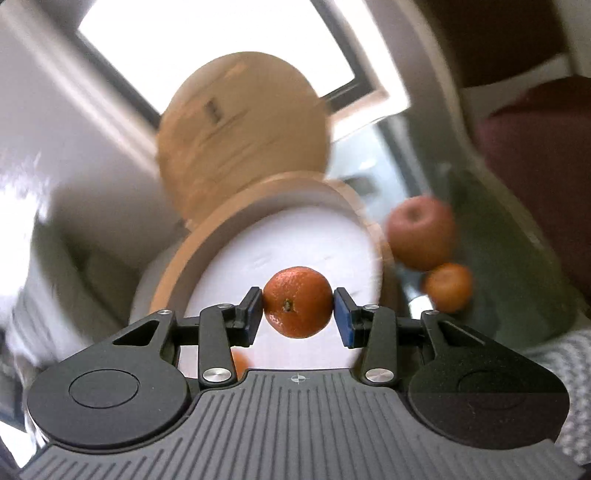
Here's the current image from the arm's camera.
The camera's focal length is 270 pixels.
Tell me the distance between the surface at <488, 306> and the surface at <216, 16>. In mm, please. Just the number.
661
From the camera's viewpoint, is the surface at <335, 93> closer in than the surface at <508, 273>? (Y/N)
N
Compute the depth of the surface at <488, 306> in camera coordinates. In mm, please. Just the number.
244
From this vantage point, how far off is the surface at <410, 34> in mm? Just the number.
313
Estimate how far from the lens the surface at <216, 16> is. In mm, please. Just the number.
402
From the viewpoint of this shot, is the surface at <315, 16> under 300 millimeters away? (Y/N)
N
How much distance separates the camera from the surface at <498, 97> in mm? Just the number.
327
